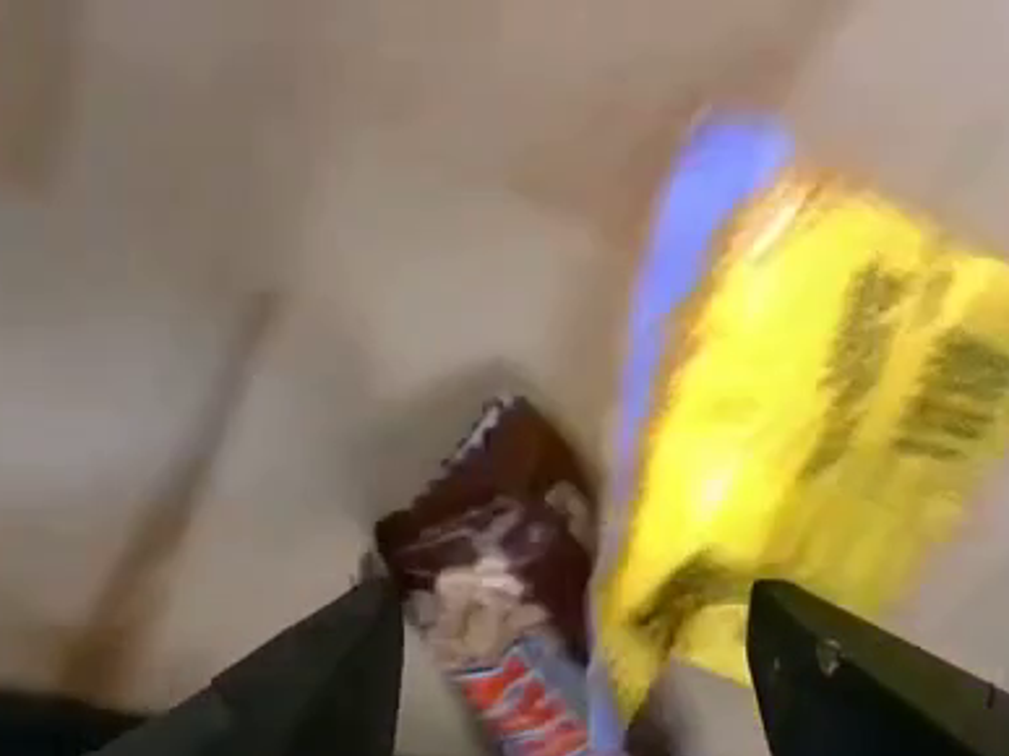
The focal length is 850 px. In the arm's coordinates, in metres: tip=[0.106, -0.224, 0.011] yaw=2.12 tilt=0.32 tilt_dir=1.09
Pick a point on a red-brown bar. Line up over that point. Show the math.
Red-brown bar: at (517, 650)
Going straight down, the gripper lands at: (574, 586)
Offset right in the image ≈ -0.008 m
Offset up in the image ≈ -0.010 m
Image right, in the arm's axes = (cos(yaw), sin(yaw)) = (cos(2.12), sin(2.12)) = (-0.522, 0.853)
Image up, in the arm's axes = (-sin(yaw), cos(yaw)) = (-0.853, -0.522)
Move = offset right × image right + offset up × image up = -0.008 × (-0.522, 0.853) + (-0.010) × (-0.853, -0.522) = (0.013, -0.002) m
Target = tip + move = (0.106, -0.224) + (0.013, -0.002) = (0.119, -0.226) m
Length of the move = √(0.013² + (-0.002)²) = 0.013 m
Lined up to begin with (within 0.02 m)? 0.013 < 0.02, so yes
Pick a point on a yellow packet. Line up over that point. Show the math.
Yellow packet: at (833, 415)
Going straight down, the gripper lands at: (574, 586)
Offset right in the image ≈ 0.030 m
Offset up in the image ≈ 0.026 m
Image right, in the arm's axes = (cos(yaw), sin(yaw)) = (cos(2.12), sin(2.12)) = (-0.522, 0.853)
Image up, in the arm's axes = (-sin(yaw), cos(yaw)) = (-0.853, -0.522)
Move = offset right × image right + offset up × image up = 0.030 × (-0.522, 0.853) + 0.026 × (-0.853, -0.522) = (-0.038, 0.012) m
Target = tip + move = (0.106, -0.224) + (-0.038, 0.012) = (0.068, -0.212) m
Length of the move = √((-0.038)² + 0.012²) = 0.040 m
Lined up to begin with (within 0.02 m)? 0.040 ≥ 0.02, so no
